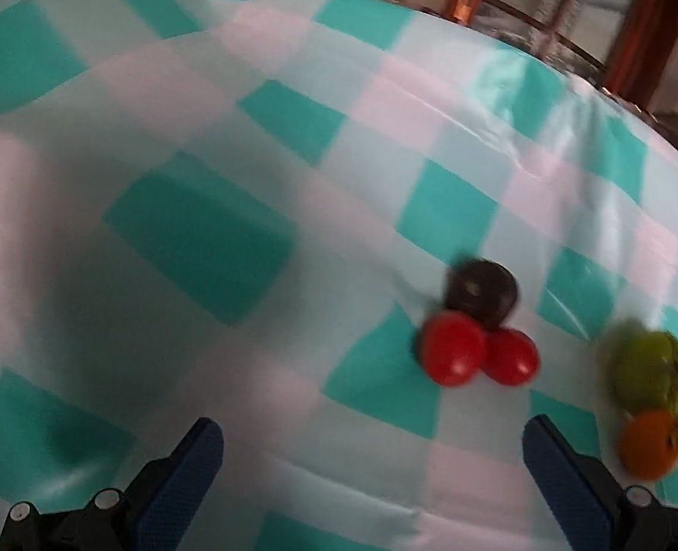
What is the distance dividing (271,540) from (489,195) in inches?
9.00

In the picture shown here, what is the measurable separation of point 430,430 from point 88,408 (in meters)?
0.14

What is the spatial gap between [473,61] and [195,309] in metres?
0.22

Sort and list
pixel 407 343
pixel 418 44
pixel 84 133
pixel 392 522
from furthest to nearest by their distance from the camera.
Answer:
1. pixel 418 44
2. pixel 407 343
3. pixel 392 522
4. pixel 84 133

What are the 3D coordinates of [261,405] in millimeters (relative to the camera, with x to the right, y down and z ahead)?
(-32, 52, 139)

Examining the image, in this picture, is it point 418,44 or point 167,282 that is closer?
point 167,282

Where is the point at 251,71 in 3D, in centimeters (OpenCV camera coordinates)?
(-5.7, -13.0, 20.1)

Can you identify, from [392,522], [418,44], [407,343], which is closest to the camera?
[392,522]

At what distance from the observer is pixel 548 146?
214 millimetres

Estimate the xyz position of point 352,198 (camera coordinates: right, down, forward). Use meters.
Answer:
(0.007, -0.044, 0.203)

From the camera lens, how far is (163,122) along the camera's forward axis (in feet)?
0.41

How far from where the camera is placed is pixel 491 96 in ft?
0.69

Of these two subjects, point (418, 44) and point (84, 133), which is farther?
point (418, 44)

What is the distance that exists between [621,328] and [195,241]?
0.27 meters

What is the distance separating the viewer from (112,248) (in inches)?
3.48

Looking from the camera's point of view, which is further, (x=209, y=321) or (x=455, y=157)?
(x=455, y=157)

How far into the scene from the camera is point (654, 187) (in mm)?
196

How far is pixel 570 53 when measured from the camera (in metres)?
1.06

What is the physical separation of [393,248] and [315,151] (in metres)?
0.07

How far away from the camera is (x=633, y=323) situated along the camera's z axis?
205 mm

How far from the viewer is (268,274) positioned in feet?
0.42

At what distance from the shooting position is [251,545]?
0.10 metres

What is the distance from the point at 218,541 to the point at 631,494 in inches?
5.05
